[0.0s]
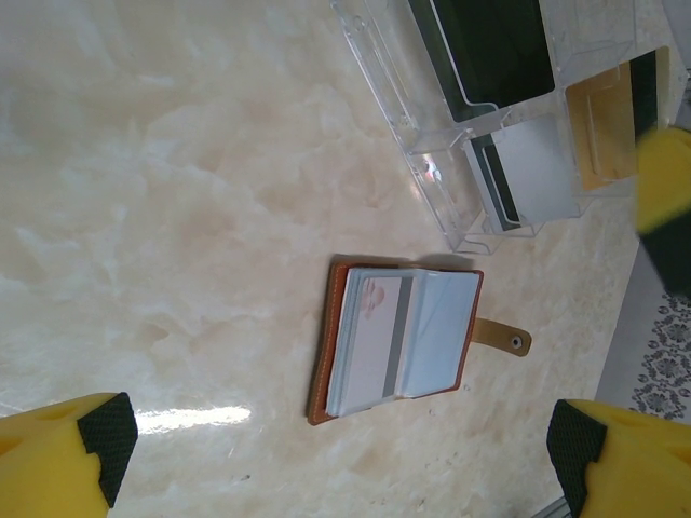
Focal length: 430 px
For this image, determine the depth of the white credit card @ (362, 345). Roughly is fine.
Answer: 270 millimetres
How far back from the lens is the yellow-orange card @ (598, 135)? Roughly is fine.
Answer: 271 millimetres
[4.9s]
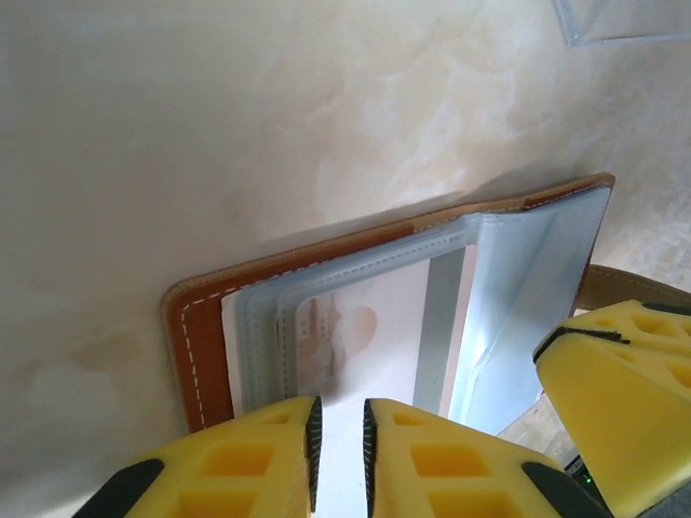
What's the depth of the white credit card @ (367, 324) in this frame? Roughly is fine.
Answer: 99 millimetres
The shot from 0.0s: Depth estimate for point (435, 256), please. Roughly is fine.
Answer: 320 millimetres
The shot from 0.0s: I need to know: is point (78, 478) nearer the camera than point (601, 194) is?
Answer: Yes
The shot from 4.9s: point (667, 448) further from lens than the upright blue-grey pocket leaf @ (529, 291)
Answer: No
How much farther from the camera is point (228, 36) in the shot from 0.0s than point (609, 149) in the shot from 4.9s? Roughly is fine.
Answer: 27 millimetres
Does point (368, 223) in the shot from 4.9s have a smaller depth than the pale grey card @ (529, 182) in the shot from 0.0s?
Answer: Yes
